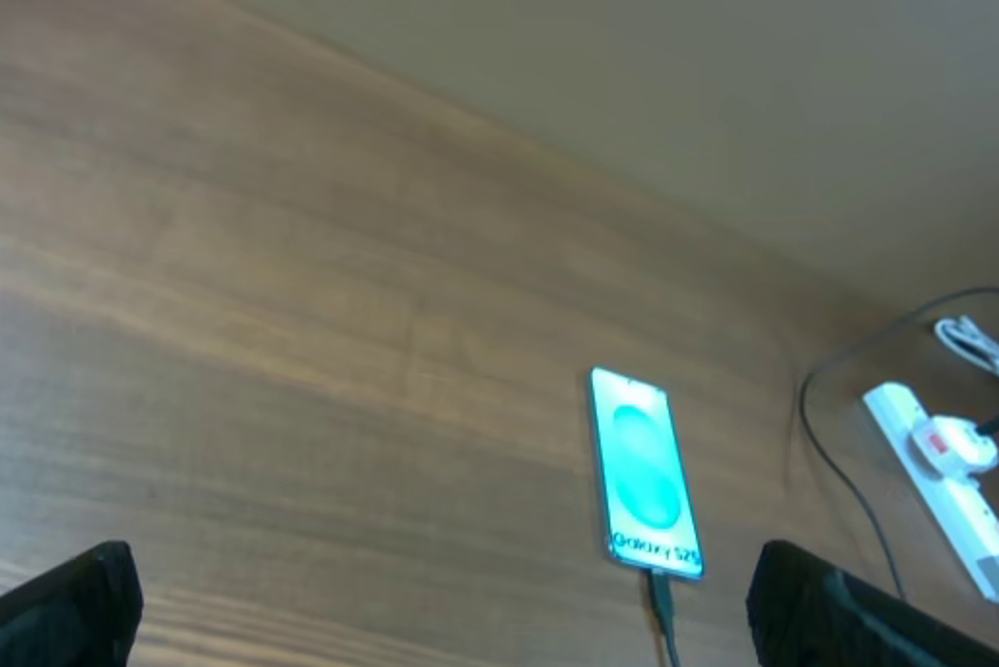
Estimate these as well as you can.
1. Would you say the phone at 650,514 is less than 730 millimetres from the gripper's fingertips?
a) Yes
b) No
a) Yes
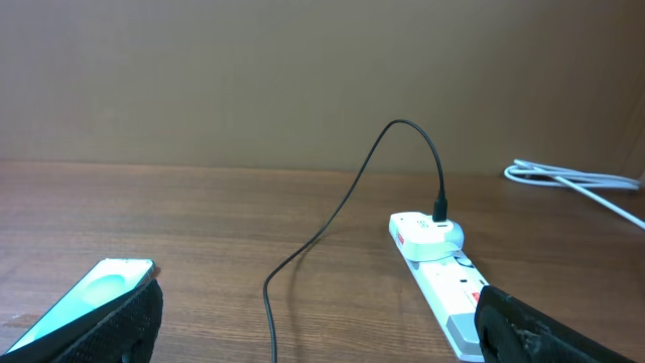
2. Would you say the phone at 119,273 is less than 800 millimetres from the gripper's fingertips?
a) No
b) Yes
b) Yes
